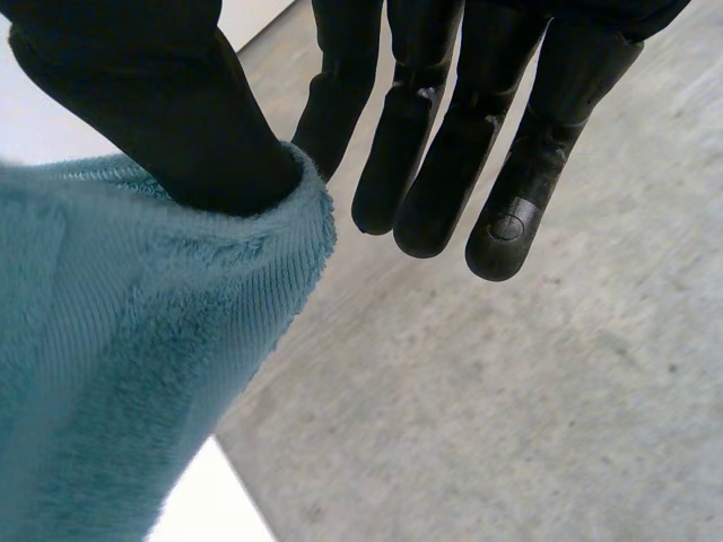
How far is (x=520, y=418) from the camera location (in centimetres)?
62.6

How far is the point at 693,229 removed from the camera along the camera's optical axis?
625mm

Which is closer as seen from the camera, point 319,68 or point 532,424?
point 532,424

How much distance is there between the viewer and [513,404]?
2.077ft

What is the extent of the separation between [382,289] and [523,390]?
10.16 inches

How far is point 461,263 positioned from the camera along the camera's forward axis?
0.702m

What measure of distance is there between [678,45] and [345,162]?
56.1cm

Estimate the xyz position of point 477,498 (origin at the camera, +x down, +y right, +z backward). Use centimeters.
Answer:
(32.3, 16.7, -61.6)

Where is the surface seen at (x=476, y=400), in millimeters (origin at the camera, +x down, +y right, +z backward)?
(194, 173, -647)

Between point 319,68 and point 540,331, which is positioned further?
point 319,68

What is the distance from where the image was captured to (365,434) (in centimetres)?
67.6

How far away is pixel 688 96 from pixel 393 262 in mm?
515

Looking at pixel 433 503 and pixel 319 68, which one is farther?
pixel 319 68

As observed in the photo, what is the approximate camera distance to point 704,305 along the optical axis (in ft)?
1.967

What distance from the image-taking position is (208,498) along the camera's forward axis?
609mm

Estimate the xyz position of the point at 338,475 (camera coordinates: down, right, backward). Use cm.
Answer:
(31.6, -2.9, -67.2)

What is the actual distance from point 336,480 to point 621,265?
0.528 metres

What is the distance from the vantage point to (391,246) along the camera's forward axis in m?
0.739

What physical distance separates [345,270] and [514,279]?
270 mm

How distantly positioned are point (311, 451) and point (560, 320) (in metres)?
0.425

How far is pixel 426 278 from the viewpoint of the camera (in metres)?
0.710
